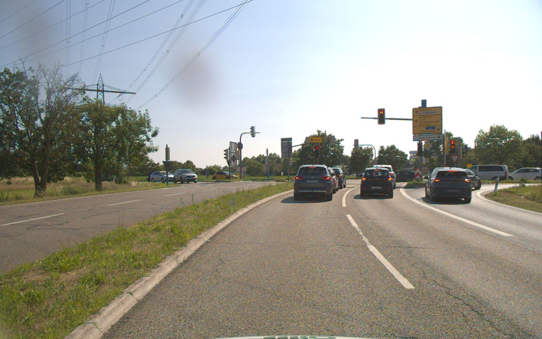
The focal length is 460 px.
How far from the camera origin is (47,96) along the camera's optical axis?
70.6 ft

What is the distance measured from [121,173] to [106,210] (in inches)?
686

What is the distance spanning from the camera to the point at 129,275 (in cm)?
564

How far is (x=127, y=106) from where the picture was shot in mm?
28978

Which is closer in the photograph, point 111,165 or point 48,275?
point 48,275

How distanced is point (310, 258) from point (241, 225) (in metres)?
4.36

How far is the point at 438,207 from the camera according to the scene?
17357 millimetres

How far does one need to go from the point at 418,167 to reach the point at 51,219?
28.8 metres

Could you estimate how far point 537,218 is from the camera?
13.8 meters

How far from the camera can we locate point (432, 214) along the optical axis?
14861mm

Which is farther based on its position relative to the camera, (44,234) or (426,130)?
(426,130)

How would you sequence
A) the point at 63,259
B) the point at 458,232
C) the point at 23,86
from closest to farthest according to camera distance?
the point at 63,259 → the point at 458,232 → the point at 23,86

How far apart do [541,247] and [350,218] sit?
5.35m

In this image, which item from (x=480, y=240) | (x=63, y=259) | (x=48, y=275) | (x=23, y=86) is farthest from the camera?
(x=23, y=86)

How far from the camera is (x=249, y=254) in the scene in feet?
25.7

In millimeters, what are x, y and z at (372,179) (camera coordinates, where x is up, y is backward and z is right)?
(-633, -23087, 4909)

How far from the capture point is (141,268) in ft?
19.8

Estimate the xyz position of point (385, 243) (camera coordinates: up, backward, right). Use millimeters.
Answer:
(-1453, -9093, 2194)

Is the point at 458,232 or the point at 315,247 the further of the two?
the point at 458,232

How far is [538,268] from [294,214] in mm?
8073

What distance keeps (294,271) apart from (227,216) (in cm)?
612

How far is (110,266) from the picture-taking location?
6.06 m

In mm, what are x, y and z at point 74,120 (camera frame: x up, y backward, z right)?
(2495, -25638, -11327)
